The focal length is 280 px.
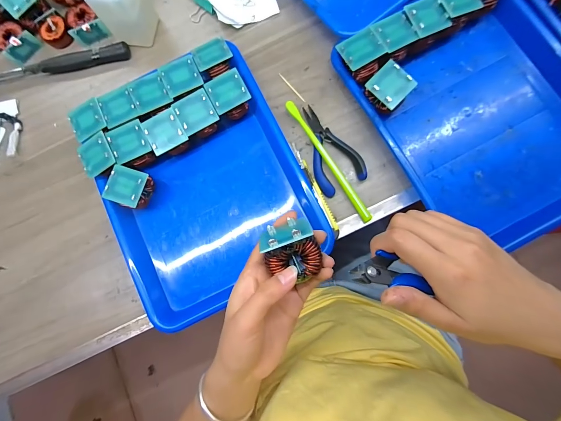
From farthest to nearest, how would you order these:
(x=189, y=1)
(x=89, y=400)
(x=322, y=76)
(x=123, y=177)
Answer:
1. (x=89, y=400)
2. (x=189, y=1)
3. (x=322, y=76)
4. (x=123, y=177)

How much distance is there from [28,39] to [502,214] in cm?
72.6

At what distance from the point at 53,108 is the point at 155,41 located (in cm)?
18.9

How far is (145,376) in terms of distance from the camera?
1.104 m

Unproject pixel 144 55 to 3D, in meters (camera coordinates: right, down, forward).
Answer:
(-0.210, -0.239, 0.429)

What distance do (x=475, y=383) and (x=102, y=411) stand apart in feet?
4.301

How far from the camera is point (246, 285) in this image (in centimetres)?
23.1

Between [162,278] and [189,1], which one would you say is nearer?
[162,278]

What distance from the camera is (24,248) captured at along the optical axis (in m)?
0.403

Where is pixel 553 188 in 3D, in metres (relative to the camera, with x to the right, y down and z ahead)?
(0.341, -0.028, 0.350)

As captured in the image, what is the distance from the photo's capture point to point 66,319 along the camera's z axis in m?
0.382

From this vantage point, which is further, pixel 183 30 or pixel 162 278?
pixel 183 30

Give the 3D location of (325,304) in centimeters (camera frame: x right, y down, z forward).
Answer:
(6.7, 13.8, 41.3)

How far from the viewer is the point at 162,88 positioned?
36.2 cm

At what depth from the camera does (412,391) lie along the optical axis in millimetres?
248

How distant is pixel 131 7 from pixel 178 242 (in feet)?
1.064

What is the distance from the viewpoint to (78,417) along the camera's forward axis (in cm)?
108.6

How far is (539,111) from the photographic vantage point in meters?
0.370

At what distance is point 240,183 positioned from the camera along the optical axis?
382 mm

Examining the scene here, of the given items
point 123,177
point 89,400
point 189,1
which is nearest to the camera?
point 123,177

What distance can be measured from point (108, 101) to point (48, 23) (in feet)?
0.683

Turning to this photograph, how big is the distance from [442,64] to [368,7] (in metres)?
0.134

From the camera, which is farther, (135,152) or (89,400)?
(89,400)
